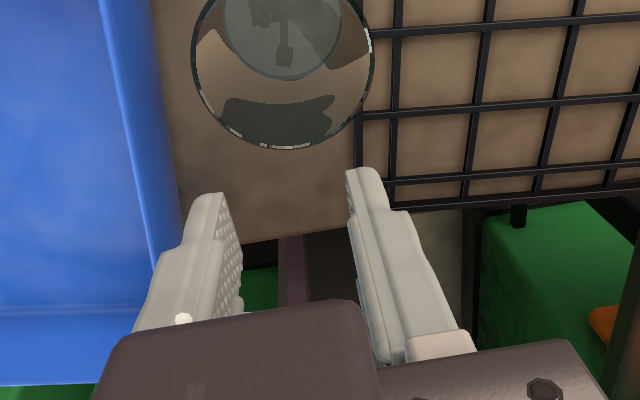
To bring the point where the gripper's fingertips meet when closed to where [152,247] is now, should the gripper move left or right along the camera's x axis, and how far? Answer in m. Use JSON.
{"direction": "left", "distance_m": 0.109}

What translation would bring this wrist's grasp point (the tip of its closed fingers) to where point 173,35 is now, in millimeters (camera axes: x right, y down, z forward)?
(-98, -126, 176)

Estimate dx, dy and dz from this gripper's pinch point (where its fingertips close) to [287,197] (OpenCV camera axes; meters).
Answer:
(-0.020, -0.007, 0.255)

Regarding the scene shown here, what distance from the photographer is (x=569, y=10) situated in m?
0.34

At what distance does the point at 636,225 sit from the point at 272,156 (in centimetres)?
66.6

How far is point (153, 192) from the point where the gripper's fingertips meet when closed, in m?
0.20

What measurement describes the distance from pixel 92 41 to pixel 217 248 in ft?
0.90

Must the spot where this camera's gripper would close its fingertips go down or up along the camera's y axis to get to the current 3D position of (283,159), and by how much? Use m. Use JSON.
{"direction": "up", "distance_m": 0.040}

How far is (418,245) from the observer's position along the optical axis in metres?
0.11

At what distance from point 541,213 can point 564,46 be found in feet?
3.58

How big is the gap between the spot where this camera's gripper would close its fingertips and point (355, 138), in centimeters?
22.7

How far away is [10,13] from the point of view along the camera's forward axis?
0.31 metres

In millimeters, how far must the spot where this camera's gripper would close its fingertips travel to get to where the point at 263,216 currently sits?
268

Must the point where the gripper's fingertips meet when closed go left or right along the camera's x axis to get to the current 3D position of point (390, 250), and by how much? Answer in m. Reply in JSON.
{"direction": "right", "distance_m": 0.027}

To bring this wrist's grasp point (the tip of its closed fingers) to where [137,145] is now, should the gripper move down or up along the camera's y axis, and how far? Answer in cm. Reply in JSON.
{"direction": "up", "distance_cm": 3.9}

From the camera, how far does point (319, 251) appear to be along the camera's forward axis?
0.94 meters

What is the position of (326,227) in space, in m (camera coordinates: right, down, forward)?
(0.006, 0.026, 0.434)

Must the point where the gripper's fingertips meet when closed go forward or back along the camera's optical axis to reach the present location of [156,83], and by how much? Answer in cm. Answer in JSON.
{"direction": "forward", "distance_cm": 17.3}

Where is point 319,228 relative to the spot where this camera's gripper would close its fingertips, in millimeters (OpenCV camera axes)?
(9, 22, 276)

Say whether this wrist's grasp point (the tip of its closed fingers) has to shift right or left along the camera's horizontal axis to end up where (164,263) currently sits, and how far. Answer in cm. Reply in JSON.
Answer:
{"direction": "left", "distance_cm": 3.1}
